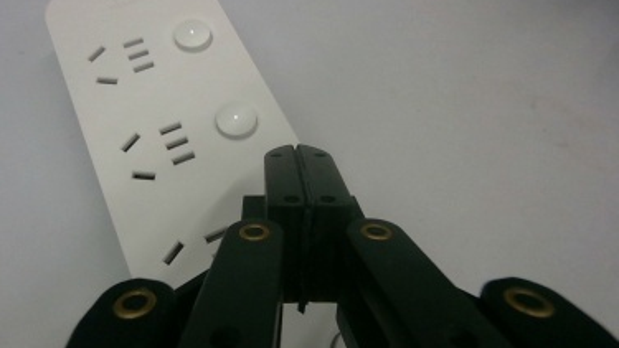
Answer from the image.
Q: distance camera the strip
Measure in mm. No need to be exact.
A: 130 mm
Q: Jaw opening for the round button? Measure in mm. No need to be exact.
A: 14 mm
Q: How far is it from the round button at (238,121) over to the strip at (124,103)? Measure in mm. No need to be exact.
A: 42 mm
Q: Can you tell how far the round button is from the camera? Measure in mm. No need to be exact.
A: 127 mm
